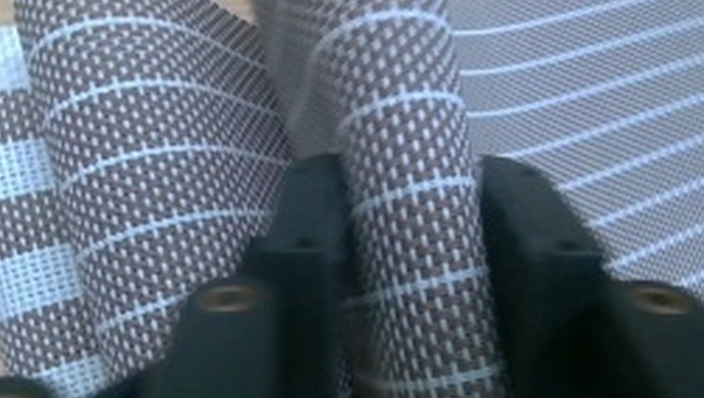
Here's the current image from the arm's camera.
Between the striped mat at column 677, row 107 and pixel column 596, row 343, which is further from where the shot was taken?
The striped mat at column 677, row 107
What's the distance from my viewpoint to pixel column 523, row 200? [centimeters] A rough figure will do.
9 cm
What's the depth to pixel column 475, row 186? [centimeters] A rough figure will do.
10 cm
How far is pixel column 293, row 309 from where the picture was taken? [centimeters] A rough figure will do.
8 cm
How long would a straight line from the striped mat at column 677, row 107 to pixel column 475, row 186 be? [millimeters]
139 mm
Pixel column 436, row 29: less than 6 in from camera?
Yes
